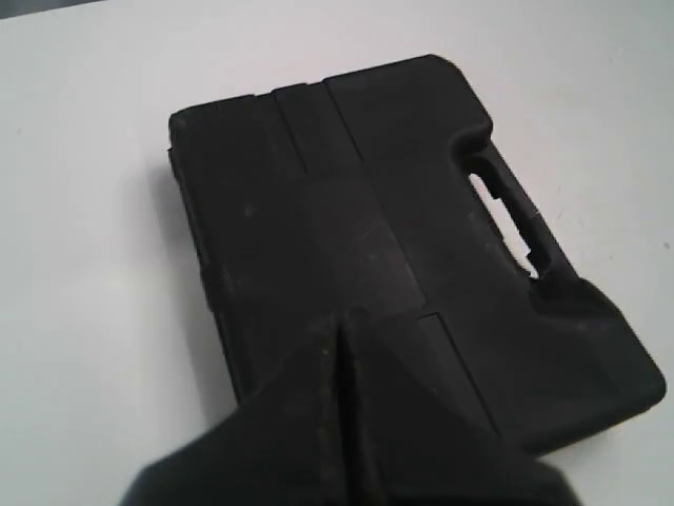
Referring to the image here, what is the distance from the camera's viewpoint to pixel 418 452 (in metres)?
0.06

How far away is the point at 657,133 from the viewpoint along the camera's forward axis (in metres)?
0.42

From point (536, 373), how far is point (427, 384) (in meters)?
0.06

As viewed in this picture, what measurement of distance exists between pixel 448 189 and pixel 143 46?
283mm

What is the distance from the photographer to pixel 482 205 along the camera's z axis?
319mm

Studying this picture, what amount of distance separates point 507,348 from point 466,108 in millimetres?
170

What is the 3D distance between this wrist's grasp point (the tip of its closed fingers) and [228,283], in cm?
16.9

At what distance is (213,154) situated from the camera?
315mm

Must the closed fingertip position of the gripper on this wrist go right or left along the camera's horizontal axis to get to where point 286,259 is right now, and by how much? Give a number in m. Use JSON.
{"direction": "left", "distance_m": 0.028}

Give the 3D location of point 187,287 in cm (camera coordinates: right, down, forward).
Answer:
(-9.5, 3.7, 33.6)

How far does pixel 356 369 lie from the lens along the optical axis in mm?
90

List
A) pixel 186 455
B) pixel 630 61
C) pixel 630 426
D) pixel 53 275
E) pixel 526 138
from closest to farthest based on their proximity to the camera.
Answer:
pixel 186 455 → pixel 630 426 → pixel 53 275 → pixel 526 138 → pixel 630 61

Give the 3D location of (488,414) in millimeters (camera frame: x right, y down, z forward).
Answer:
(74, 90, 254)

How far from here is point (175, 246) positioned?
34.9 centimetres

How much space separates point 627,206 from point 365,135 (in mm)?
208

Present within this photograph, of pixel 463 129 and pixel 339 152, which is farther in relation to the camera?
pixel 463 129

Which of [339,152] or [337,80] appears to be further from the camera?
[337,80]

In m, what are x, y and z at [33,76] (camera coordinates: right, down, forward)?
(-0.237, -0.120, 0.411)

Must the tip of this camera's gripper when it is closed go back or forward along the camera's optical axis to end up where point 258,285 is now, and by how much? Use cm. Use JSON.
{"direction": "forward", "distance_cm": 15.8}

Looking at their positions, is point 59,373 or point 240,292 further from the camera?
point 59,373

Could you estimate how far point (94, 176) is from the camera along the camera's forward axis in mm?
371

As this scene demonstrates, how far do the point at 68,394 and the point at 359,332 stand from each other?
0.873ft

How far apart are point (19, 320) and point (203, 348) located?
0.12 metres

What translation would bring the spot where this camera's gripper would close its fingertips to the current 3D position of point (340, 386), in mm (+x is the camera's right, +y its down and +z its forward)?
(-1, -2, -21)

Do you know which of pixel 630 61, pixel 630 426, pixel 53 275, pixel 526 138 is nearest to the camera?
pixel 630 426

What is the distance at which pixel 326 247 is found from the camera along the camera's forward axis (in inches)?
11.42

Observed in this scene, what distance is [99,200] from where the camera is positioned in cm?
36.3
